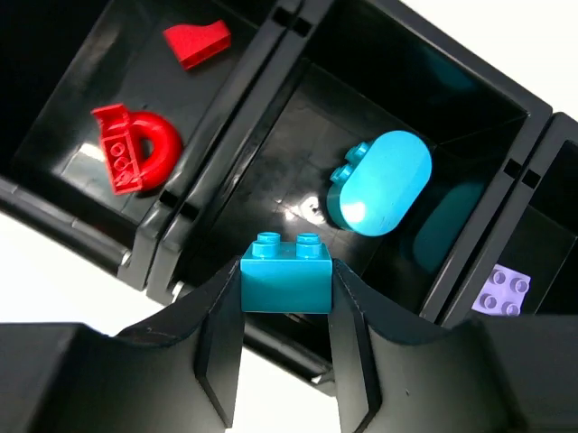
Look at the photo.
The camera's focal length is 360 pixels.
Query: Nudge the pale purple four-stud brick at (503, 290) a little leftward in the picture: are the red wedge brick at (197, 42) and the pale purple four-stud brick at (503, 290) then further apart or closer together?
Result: closer together
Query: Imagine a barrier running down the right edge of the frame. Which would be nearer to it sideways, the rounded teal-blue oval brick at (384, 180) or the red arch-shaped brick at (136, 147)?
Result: the rounded teal-blue oval brick
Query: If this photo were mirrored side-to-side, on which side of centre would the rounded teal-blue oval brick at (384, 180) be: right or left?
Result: left
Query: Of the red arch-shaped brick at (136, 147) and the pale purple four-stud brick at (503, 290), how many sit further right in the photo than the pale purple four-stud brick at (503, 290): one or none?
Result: none
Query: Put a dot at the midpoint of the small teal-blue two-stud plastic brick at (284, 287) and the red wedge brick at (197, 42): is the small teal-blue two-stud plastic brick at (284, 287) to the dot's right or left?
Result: right
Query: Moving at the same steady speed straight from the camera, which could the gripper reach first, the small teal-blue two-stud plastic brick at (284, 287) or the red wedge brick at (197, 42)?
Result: the small teal-blue two-stud plastic brick
